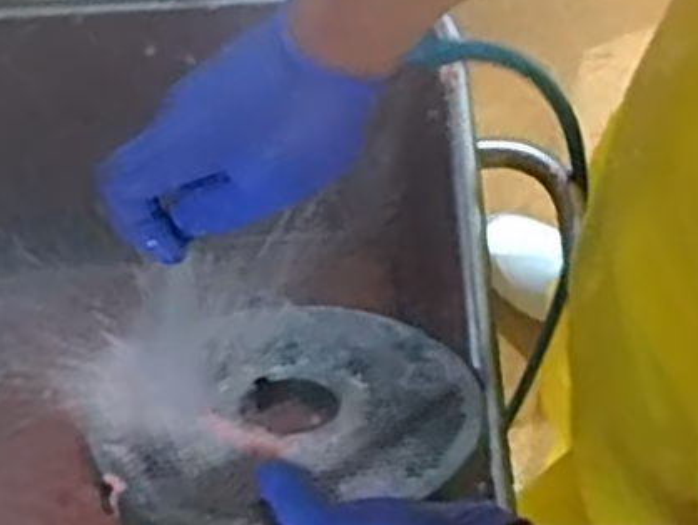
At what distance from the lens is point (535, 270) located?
1.351 metres

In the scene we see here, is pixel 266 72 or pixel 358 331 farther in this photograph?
pixel 358 331

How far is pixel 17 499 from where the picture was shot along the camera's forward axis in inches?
44.97

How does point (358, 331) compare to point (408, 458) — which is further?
point (358, 331)

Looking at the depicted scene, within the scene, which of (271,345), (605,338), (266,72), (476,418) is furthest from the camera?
(271,345)

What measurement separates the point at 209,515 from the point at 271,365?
130 millimetres

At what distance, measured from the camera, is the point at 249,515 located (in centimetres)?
55.6

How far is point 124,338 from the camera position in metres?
0.683

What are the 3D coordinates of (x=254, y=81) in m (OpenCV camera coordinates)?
(-0.039, -0.077, 0.481)

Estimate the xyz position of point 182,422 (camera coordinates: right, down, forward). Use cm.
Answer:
(-8.8, 8.5, 62.4)

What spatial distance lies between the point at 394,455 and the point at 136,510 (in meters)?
0.131

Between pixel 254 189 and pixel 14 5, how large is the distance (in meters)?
0.362

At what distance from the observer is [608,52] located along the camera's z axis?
4.951ft

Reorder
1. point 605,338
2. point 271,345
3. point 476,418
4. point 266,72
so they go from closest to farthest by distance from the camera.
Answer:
point 266,72
point 605,338
point 476,418
point 271,345

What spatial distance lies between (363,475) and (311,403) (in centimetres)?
7.2

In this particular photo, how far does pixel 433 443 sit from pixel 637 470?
111 mm

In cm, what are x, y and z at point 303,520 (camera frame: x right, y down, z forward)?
(-2.1, 12.0, 54.3)

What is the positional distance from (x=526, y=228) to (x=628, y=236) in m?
0.878

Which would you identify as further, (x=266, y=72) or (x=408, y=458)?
(x=408, y=458)

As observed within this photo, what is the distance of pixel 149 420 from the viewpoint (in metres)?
0.625

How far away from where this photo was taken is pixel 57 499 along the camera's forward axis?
1136mm

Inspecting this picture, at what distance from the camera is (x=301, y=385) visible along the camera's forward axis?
0.656 metres

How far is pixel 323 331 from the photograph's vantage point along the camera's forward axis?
703mm
